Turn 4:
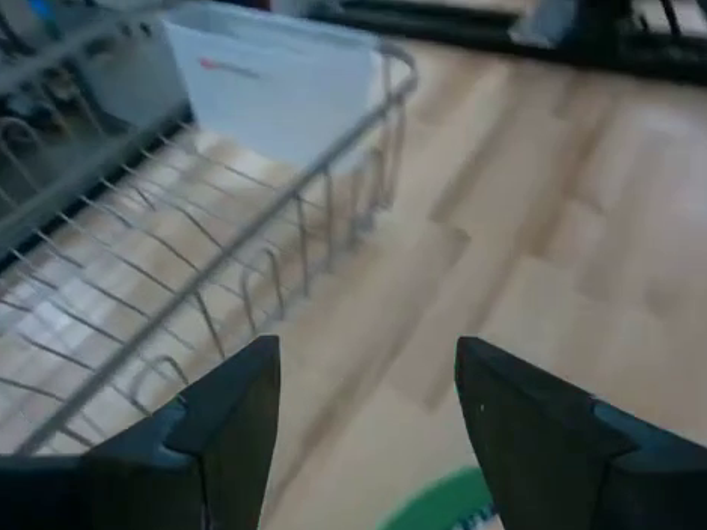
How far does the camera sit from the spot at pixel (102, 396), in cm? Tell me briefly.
The spot at pixel (102, 396) sits 35.2 cm from the camera.
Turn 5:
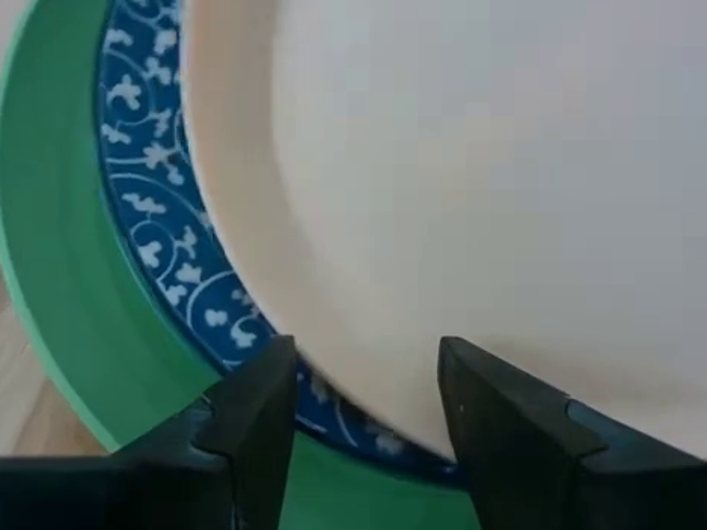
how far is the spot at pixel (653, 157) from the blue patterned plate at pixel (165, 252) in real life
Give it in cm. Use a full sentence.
From the blue patterned plate at pixel (165, 252) to the spot at pixel (653, 157) it is 13.3 cm.
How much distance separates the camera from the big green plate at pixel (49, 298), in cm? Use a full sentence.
As far as I can tell, the big green plate at pixel (49, 298) is 11.3 cm from the camera.
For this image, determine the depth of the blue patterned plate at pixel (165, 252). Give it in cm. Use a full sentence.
As far as I can tell, the blue patterned plate at pixel (165, 252) is 12.3 cm from the camera.
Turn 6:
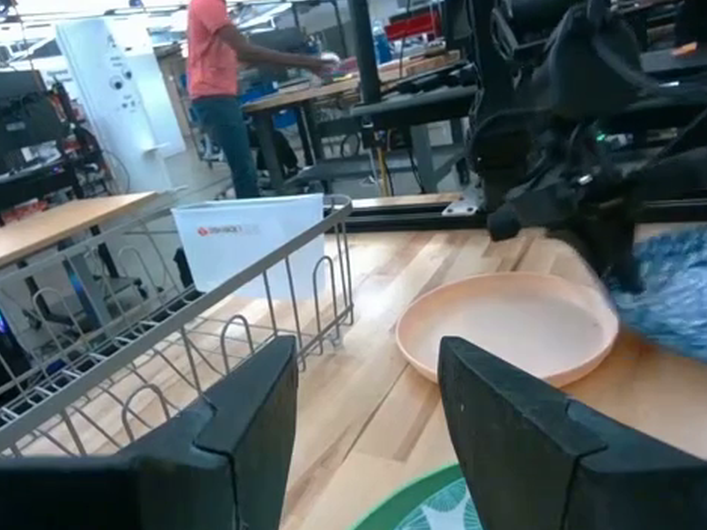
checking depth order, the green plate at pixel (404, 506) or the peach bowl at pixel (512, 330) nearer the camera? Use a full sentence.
In the comparison between the green plate at pixel (404, 506) and the peach bowl at pixel (512, 330), the closer to the camera is the green plate.
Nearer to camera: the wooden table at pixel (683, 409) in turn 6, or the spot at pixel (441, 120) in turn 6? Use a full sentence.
The nearer to the camera, of the wooden table at pixel (683, 409) in turn 6 and the spot at pixel (441, 120) in turn 6, is the wooden table at pixel (683, 409) in turn 6.
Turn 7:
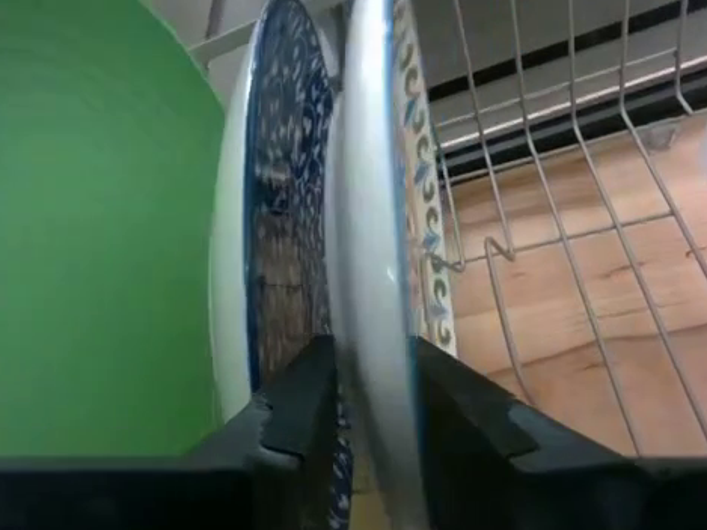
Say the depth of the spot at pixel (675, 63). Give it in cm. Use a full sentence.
In this image, the depth of the spot at pixel (675, 63) is roughly 30.5 cm.
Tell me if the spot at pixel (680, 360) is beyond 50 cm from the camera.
No.
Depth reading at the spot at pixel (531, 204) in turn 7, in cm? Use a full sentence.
The spot at pixel (531, 204) in turn 7 lies at roughly 31.1 cm from the camera.
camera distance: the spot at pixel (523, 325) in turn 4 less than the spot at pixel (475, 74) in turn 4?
Yes.
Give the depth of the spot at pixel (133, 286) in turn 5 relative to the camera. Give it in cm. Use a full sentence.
The distance between the lens and the spot at pixel (133, 286) in turn 5 is 12.2 cm.
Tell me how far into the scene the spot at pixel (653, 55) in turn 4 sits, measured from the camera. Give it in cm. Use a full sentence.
Relative to the camera, the spot at pixel (653, 55) in turn 4 sits at a depth of 51.8 cm.
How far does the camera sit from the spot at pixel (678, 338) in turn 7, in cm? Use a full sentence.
In camera coordinates, the spot at pixel (678, 338) in turn 7 has a depth of 24.4 cm.
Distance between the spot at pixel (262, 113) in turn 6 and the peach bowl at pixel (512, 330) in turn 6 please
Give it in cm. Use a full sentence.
distance from the spot at pixel (262, 113) in turn 6 to the peach bowl at pixel (512, 330) in turn 6 is roughly 337.5 cm
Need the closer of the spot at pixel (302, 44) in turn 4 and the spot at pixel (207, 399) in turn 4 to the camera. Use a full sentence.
Of the spot at pixel (302, 44) in turn 4 and the spot at pixel (207, 399) in turn 4, the lower depth value goes to the spot at pixel (207, 399) in turn 4.
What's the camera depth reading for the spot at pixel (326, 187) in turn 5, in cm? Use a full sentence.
The distance from the camera to the spot at pixel (326, 187) in turn 5 is 13.5 cm.
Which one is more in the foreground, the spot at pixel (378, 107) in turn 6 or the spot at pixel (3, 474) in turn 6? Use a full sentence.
The spot at pixel (378, 107) in turn 6 and the spot at pixel (3, 474) in turn 6 differ in depth, and the closer of them is the spot at pixel (3, 474) in turn 6.
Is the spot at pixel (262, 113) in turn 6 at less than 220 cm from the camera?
No.
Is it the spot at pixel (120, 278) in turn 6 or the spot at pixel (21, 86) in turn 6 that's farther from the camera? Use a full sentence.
Between the spot at pixel (120, 278) in turn 6 and the spot at pixel (21, 86) in turn 6, the one lying at greater depth is the spot at pixel (120, 278) in turn 6.
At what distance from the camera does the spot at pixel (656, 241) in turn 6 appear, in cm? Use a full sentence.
The spot at pixel (656, 241) in turn 6 appears at a camera distance of 50.2 cm.
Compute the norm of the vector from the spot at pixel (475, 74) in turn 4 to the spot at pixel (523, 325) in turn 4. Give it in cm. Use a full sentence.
The estimated distance from the spot at pixel (523, 325) in turn 4 to the spot at pixel (475, 74) in turn 4 is 34.2 cm.
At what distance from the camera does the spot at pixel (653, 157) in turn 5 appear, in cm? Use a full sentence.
As far as I can tell, the spot at pixel (653, 157) in turn 5 is 13.7 cm from the camera.
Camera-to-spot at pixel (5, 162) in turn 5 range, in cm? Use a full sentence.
From the lens, the spot at pixel (5, 162) in turn 5 is about 11.9 cm away.
